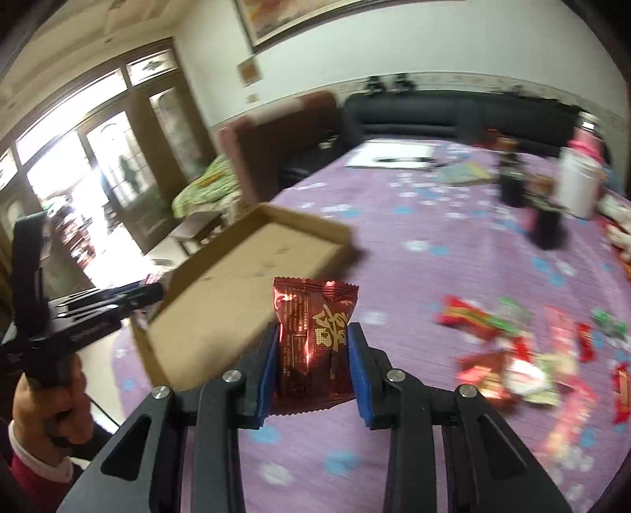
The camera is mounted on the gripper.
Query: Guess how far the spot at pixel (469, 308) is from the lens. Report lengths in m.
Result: roughly 0.193 meters
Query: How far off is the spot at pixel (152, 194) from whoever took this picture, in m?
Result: roughly 2.448 meters
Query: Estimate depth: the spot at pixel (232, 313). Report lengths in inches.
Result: roughly 11.3 inches
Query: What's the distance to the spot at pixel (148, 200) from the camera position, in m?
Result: roughly 2.430 meters
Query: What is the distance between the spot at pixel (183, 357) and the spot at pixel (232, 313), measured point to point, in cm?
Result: roughly 8.5 centimeters
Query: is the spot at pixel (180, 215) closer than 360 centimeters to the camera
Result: yep
